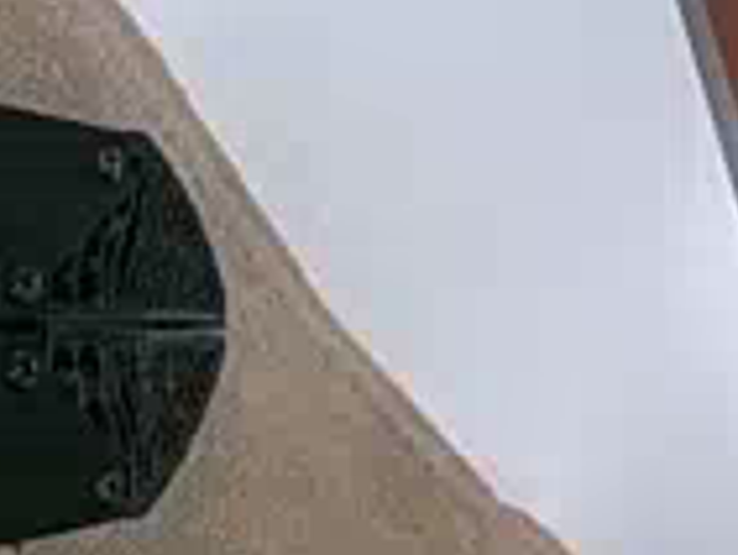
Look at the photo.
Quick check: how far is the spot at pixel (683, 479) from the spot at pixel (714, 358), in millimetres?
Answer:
51
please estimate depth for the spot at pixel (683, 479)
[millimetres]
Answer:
388
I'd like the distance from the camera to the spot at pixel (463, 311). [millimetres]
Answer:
329
